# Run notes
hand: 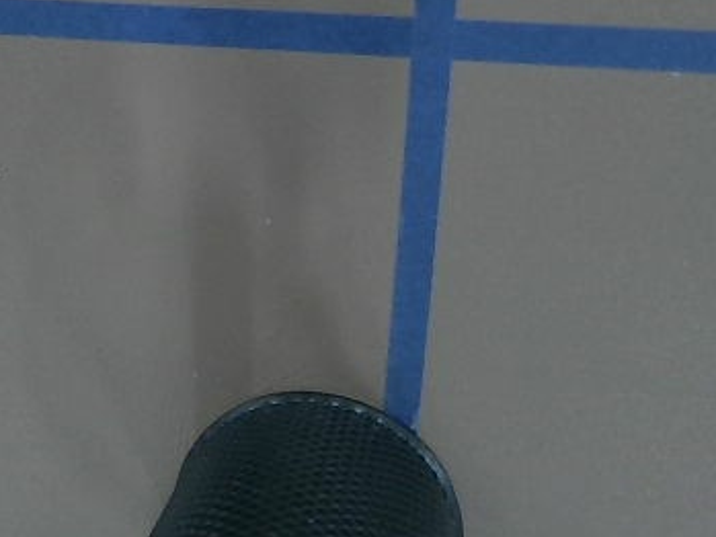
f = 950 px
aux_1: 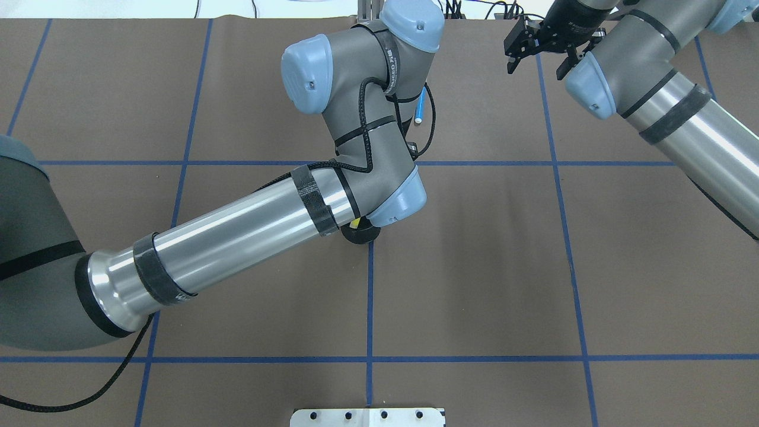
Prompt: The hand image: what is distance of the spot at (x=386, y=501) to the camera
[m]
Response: Around 0.232 metres.

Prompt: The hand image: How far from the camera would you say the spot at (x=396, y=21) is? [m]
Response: Roughly 0.238 metres.

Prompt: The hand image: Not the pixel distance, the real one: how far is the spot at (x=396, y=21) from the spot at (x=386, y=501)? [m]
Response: About 0.117 metres, straight-line.

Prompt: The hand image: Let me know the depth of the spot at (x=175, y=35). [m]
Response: 0.244 metres from the camera.

